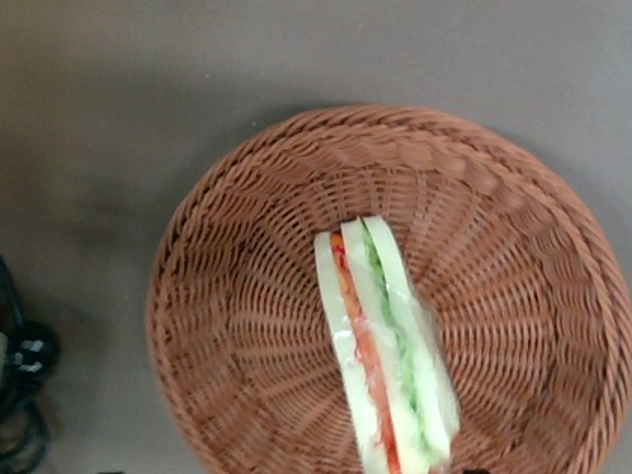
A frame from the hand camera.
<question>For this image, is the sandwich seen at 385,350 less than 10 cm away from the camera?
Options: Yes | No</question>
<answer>No</answer>
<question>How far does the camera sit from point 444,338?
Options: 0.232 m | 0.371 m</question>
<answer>0.371 m</answer>
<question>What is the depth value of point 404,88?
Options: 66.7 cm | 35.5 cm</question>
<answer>35.5 cm</answer>
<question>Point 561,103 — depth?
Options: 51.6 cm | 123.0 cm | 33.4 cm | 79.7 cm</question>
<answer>33.4 cm</answer>
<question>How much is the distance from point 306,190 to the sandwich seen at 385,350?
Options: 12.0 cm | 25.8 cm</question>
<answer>12.0 cm</answer>
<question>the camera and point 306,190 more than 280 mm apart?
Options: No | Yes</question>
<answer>Yes</answer>
